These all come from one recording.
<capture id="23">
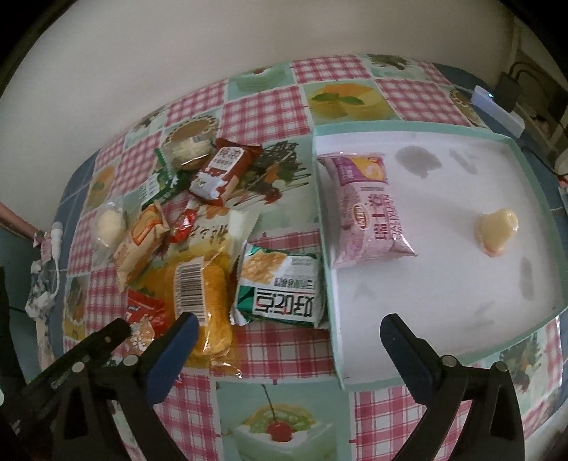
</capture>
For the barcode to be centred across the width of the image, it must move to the right.
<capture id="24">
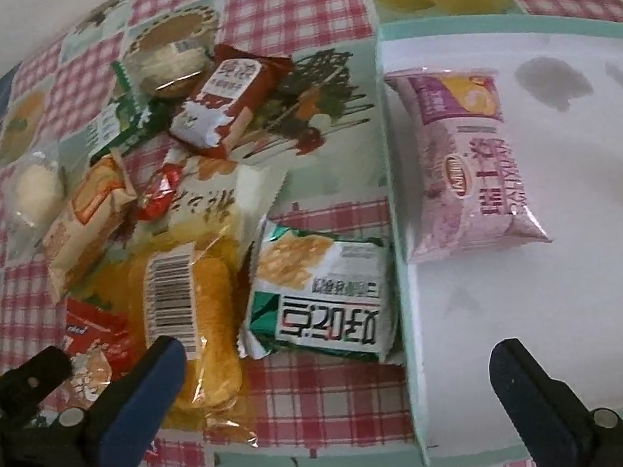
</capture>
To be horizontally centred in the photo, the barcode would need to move right.
